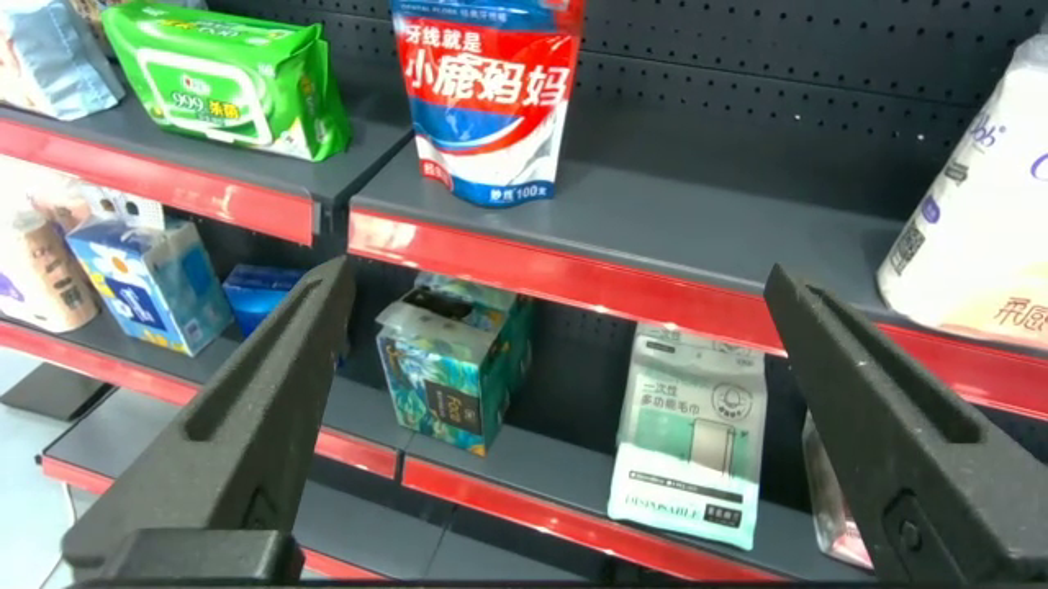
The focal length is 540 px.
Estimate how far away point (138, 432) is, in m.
1.022
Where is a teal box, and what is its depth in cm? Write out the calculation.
Position in the image: (148, 264)
Endpoints: (125, 224), (201, 349)
Span in the image = √((201 − 125)² + (349 − 224)²) = 146 px
True span ≈ 18.4 cm
Depth = focal length × true span ÷ span in the image = 540 × 18.4 ÷ 146 = 68.1 cm
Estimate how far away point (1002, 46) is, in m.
0.473
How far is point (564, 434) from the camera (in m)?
0.722
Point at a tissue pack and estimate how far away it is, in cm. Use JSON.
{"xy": [256, 285], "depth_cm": 70.2}
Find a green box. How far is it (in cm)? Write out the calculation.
Position in the image: (231, 80)
Endpoints: (123, 66), (339, 95)
Span in the image = √((339 − 123)² + (95 − 66)²) = 218 px
True span ≈ 18.0 cm
Depth = focal length × true span ÷ span in the image = 540 × 18.0 ÷ 218 = 44.6 cm
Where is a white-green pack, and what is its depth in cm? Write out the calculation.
Position in the image: (685, 480)
Endpoints: (621, 425), (762, 447)
Span in the image = √((762 − 621)² + (447 − 425)²) = 143 px
True span ≈ 16.8 cm
Depth = focal length × true span ÷ span in the image = 540 × 16.8 ÷ 143 = 63.4 cm
